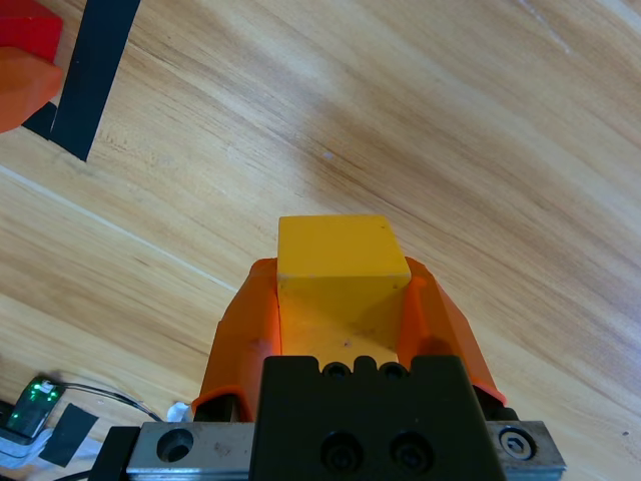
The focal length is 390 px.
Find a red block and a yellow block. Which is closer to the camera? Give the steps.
Red block: pixel (30, 27), depth ~ 15.7 cm
Yellow block: pixel (344, 271), depth ~ 11.8 cm
Compare the depths: 11.8 < 15.7
Answer: yellow block
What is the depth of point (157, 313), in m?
0.25
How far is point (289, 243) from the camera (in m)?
0.13
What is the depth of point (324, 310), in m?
0.12
